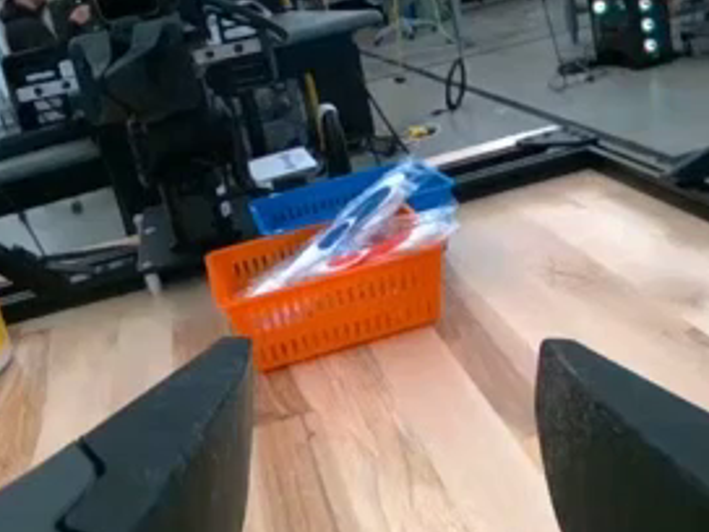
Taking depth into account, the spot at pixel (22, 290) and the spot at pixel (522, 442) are 50.0 cm apart.
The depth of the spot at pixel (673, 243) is 60.0 cm.
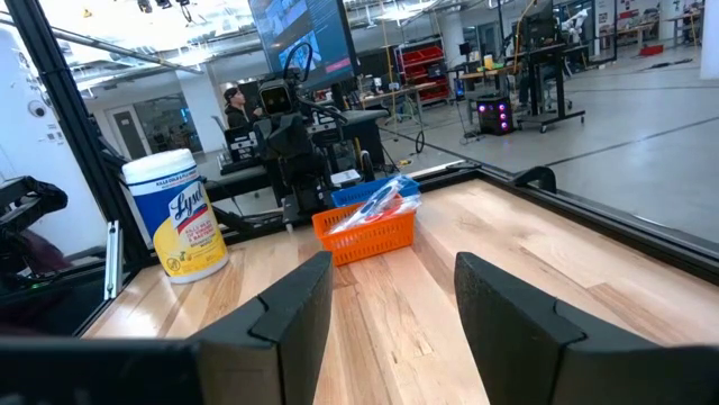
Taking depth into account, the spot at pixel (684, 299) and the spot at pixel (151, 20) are 552.2 cm apart.
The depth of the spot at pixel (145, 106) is 462.8 cm.
